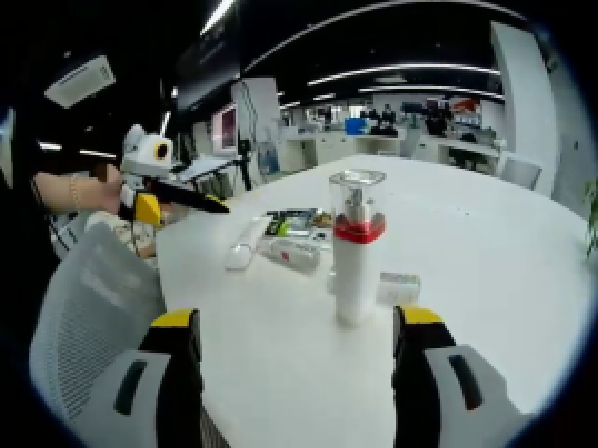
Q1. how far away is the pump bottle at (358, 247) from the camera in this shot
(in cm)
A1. Approx. 14.9 cm

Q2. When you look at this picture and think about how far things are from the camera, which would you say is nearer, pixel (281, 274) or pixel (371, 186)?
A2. Pixel (371, 186)

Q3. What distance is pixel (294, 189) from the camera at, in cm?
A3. Approx. 68.1 cm

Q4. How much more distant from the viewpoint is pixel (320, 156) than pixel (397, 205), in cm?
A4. Approx. 262.7 cm

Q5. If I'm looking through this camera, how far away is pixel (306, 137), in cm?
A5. Approx. 327.2 cm

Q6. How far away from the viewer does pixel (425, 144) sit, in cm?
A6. Approx. 172.5 cm

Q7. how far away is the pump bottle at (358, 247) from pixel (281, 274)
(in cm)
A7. Approx. 18.4 cm

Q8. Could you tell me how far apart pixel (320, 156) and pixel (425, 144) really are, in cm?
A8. Approx. 173.0 cm

